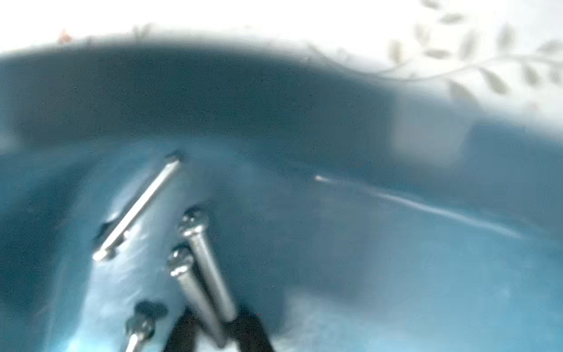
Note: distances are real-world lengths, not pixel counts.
The spot at pixel (322, 286) lies at a distance from the spot at pixel (547, 63) of about 86 millimetres.
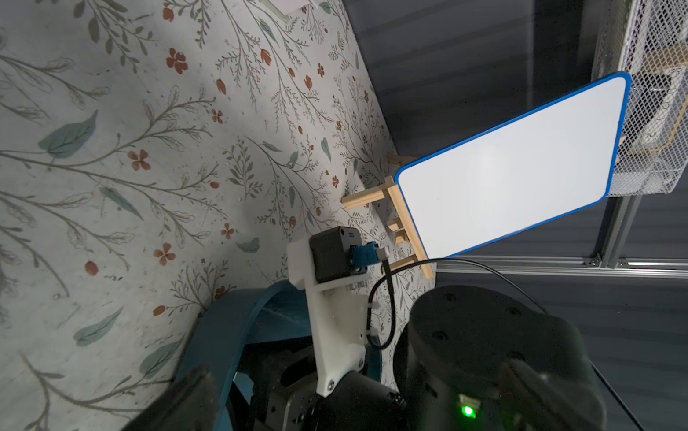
The spot at pixel (412, 335) lies at a distance from the spot at pixel (629, 174) of about 529 millimetres.
